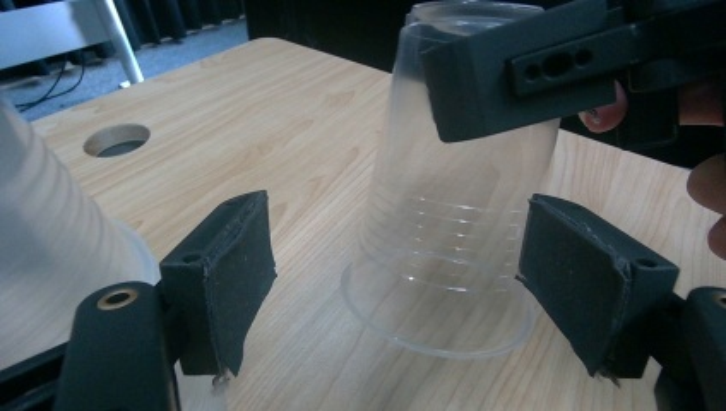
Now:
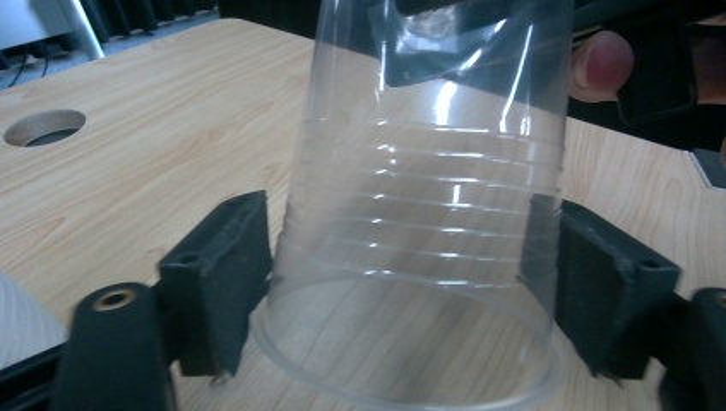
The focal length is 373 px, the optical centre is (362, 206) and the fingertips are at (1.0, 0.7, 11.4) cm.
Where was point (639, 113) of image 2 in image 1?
[636, 142]
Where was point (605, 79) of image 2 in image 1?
[608, 117]
